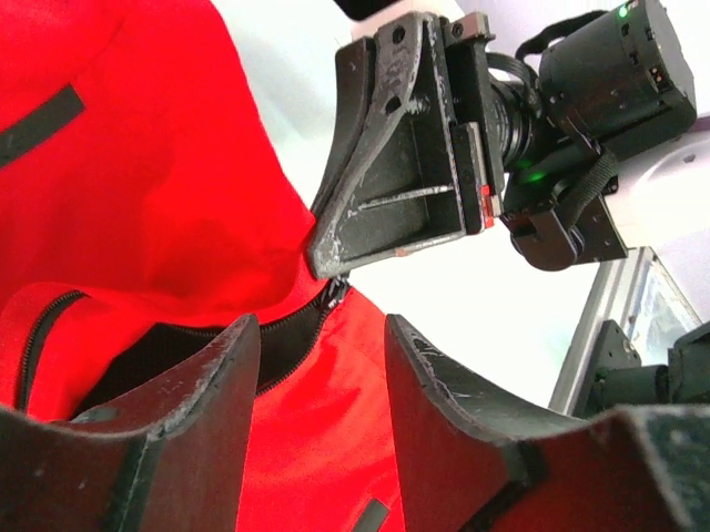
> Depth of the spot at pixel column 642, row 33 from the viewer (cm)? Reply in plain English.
The spot at pixel column 642, row 33 has a depth from the camera of 22.6 cm.
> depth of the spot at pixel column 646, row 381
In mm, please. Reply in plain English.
From the lens, the spot at pixel column 646, row 381 is about 472 mm away.
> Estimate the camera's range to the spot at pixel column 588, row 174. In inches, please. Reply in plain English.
From the viewpoint of this photo, the spot at pixel column 588, row 174 is 10.9 in away.
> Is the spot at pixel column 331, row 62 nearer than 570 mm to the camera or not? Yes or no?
yes
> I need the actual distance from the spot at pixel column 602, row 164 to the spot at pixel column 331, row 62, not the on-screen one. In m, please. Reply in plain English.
The spot at pixel column 331, row 62 lies at a distance from the spot at pixel column 602, row 164 of about 0.262 m.
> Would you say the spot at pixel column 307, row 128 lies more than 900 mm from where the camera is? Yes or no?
no
